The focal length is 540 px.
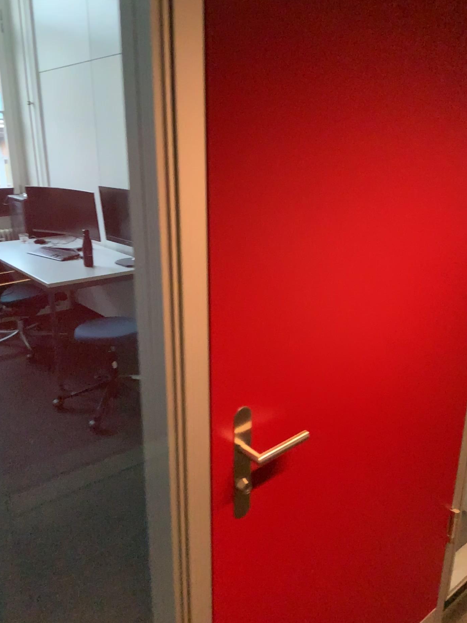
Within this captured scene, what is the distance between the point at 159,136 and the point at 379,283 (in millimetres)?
623

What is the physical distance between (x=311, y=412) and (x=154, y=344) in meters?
0.43

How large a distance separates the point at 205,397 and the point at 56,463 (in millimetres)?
2116

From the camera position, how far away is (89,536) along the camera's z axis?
7.41 feet

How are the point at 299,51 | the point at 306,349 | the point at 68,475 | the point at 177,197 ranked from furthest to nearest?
the point at 68,475 > the point at 306,349 > the point at 299,51 > the point at 177,197

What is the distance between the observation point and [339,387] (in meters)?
1.16

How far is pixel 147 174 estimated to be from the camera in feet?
2.55

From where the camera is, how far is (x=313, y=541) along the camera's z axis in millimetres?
1240

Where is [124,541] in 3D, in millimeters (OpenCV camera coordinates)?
(-452, 952, 2235)

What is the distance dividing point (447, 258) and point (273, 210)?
24.7 inches

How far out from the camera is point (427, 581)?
175 cm

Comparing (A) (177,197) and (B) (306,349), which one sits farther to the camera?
(B) (306,349)

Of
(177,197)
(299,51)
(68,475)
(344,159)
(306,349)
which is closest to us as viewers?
(177,197)

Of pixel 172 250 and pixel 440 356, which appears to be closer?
pixel 172 250

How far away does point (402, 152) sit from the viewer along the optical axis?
110 cm

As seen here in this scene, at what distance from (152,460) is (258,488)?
258mm

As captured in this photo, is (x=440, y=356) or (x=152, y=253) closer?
(x=152, y=253)

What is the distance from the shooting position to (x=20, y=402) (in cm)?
336

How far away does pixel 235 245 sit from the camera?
2.87 ft

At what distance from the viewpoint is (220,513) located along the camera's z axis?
1.01 m

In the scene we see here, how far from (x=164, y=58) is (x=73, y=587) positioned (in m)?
1.94

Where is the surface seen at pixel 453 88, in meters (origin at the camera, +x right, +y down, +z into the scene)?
(0.48, -0.48, 1.16)

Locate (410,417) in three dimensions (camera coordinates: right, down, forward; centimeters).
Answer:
(46, 28, 141)
